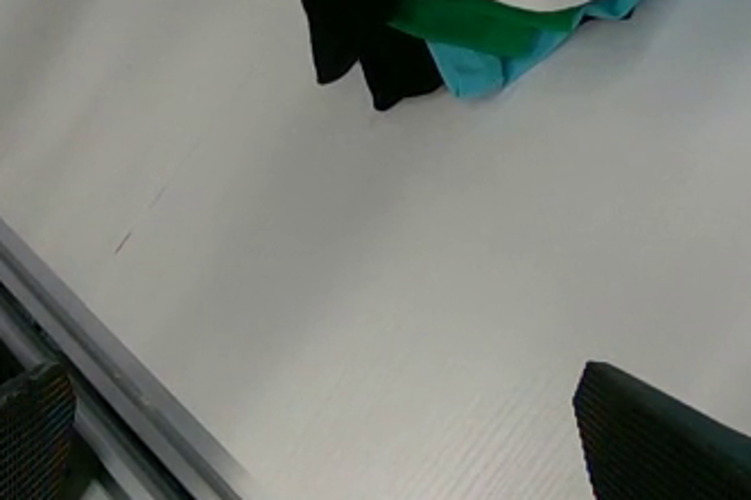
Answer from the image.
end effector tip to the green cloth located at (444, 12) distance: 30 cm.
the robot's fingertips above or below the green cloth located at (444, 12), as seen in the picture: Below.
